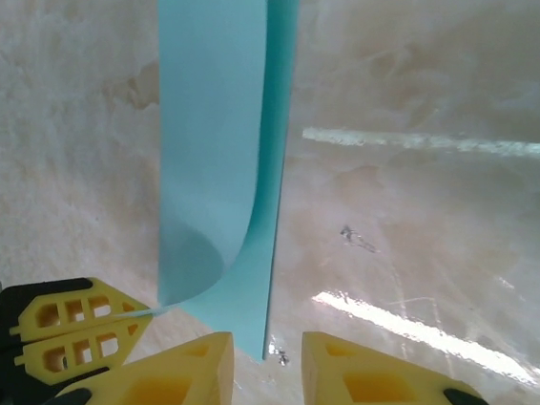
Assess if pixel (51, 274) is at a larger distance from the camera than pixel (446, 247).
yes
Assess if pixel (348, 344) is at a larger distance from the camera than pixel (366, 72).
no
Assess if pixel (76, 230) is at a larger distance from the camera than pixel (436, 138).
yes
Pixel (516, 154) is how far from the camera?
about 11.5 cm
